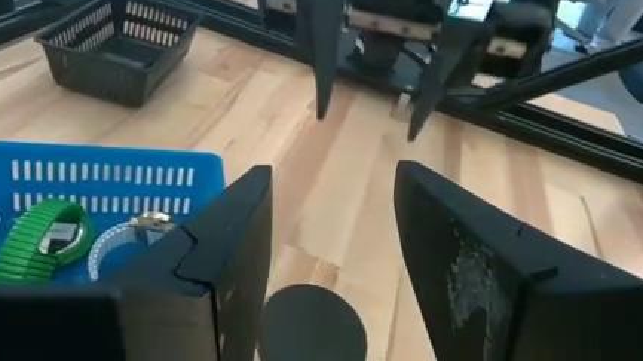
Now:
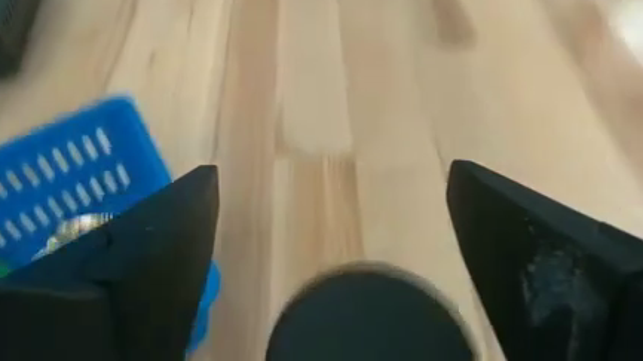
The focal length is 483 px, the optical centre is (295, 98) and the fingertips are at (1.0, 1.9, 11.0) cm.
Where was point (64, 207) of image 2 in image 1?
[141, 207]
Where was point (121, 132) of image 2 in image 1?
[203, 177]
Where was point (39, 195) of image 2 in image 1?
[131, 190]
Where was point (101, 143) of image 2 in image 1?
[188, 178]
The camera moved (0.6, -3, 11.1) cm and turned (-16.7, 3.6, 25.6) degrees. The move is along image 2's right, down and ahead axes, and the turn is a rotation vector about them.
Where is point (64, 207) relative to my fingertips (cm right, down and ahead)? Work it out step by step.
In image 1: (141, 207)
Lens distortion: small
With the camera's turn undone = (141, 207) rotated by (16.7, -3.6, -25.6) degrees = (146, 131)
Disparity in x = 146 - 64 = 82 px
Pixels from centre = 146 - 295 = -149 px
Depth = (focal length * move right - pixels from centre * move ahead) / disparity = (483 * 0.6 - (-149) * 11.1) / 82 = (289.8 - (-1653.9)) / 82 = 1943.7 / 82 = 23.7 cm
Right of the camera = (x - centre x) * depth / focal length = (64 - 295) * 23.7 / 483 = -11.3 cm
Down from the camera = (y - centre y) * depth / focal length = (207 - 98) * 23.7 / 483 = 5.3 cm
From the fingertips = (right, down, depth) - fingertips = (-11.3, 5.3, 23.7) - (1.0, 1.9, 11.0) = (-12.3, 3.4, 12.7) cm
Between the fingers? no
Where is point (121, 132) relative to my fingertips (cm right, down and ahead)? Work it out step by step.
In image 1: (203, 177)
Lens distortion: small
With the camera's turn undone = (203, 177) rotated by (16.7, -3.6, -25.6) degrees = (186, 79)
Disparity in x = 186 - 121 = 65 px
Pixels from centre = 186 - 295 = -109 px
Depth = (focal length * move right - pixels from centre * move ahead) / disparity = (483 * 0.6 - (-109) * 11.1) / 65 = (289.8 - (-1209.9)) / 65 = 1499.7 / 65 = 23.1 cm
Right of the camera = (x - centre x) * depth / focal length = (121 - 295) * 23.1 / 483 = -8.3 cm
Down from the camera = (y - centre y) * depth / focal length = (132 - 98) * 23.1 / 483 = 1.6 cm
From the fingertips = (right, down, depth) - fingertips = (-8.3, 1.6, 23.1) - (1.0, 1.9, 11.0) = (-9.3, -0.3, 12.1) cm
Between the fingers? no
